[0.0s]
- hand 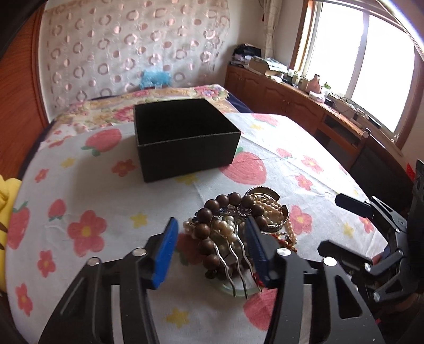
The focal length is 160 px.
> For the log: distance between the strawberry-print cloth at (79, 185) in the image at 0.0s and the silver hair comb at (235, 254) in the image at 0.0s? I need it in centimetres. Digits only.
21.4
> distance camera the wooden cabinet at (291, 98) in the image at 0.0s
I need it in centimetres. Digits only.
121.5
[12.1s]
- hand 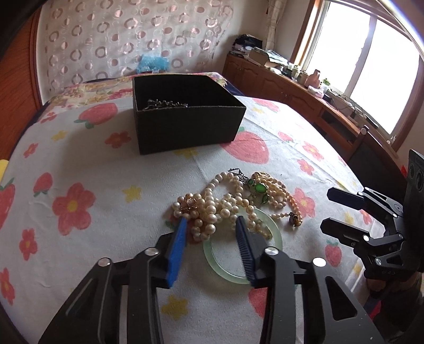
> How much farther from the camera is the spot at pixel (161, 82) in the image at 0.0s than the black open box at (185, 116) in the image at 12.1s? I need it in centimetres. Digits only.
144.8
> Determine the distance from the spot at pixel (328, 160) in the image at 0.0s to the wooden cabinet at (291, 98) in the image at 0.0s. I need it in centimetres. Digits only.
122.5
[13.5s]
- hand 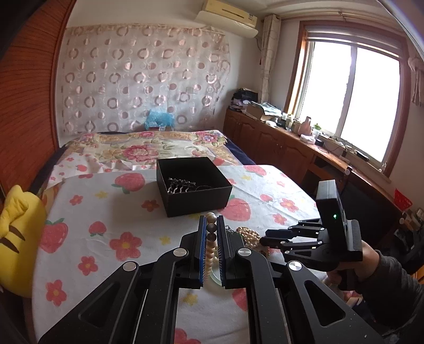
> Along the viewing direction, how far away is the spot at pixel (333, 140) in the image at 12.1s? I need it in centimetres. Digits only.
97.5
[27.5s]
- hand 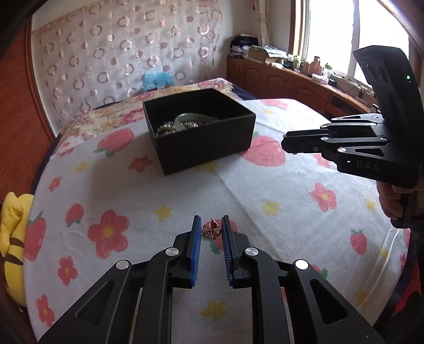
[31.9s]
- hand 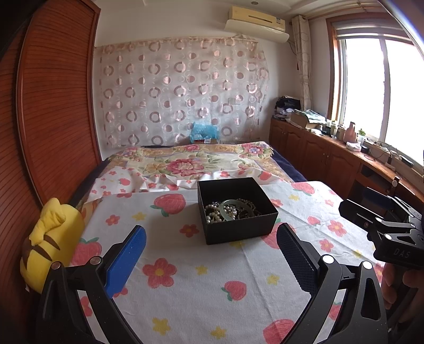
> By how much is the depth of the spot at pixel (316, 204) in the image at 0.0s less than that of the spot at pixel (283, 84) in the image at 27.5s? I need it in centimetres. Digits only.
104.3
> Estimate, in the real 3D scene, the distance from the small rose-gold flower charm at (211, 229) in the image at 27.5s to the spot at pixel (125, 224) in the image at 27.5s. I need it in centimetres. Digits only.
8.9
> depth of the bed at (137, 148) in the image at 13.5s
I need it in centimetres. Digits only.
112.9
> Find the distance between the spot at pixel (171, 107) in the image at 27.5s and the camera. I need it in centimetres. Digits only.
24.8
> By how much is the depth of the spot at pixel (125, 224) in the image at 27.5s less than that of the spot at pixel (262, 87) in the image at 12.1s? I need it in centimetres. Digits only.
131.6
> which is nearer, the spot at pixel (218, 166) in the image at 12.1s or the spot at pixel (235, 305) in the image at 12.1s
spot at pixel (235, 305) in the image at 12.1s
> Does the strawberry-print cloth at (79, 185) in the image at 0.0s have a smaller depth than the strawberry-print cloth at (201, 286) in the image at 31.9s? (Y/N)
Y
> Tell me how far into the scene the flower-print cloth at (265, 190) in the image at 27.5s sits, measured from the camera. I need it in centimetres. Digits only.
18.0
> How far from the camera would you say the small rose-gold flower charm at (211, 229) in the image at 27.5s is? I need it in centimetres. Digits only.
14.9
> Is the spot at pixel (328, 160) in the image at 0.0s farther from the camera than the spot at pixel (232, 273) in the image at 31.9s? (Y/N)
Y
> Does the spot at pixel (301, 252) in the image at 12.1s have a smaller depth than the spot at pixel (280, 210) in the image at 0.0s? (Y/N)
Y
